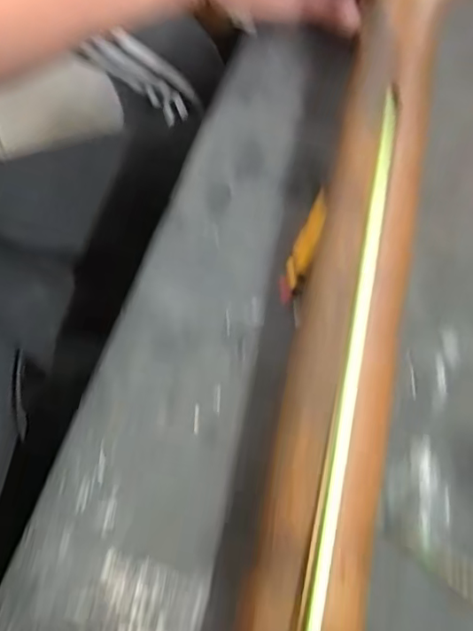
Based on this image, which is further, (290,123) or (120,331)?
(290,123)

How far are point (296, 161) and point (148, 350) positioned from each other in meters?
0.139

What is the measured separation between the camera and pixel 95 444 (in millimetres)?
283

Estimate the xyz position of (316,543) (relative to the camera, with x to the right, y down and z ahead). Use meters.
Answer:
(0.032, 0.088, 0.229)

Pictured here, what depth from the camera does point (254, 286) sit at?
296 millimetres

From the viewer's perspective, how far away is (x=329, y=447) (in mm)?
240

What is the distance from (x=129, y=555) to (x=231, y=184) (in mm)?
195

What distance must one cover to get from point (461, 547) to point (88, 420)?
0.188 m

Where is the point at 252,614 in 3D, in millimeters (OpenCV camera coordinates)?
(7, 111, 224)

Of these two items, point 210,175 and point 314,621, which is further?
point 210,175

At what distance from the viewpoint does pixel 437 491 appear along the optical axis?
0.274m

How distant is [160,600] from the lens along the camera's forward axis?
0.869ft

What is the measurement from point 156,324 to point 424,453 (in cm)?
15.1

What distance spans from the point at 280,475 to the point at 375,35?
0.744ft

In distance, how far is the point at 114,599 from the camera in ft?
0.865

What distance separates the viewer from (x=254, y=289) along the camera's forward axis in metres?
0.296

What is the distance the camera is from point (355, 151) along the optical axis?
267mm

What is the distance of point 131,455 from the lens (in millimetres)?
279

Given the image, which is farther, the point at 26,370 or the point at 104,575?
the point at 26,370

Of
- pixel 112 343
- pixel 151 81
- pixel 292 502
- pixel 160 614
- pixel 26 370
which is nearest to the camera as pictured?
pixel 292 502

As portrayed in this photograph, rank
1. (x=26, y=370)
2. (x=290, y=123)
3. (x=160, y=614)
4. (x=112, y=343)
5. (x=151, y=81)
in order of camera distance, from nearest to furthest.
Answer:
(x=160, y=614)
(x=112, y=343)
(x=290, y=123)
(x=26, y=370)
(x=151, y=81)

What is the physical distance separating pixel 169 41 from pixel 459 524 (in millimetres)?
626

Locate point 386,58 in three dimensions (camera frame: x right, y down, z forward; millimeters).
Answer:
(79, -135, 272)
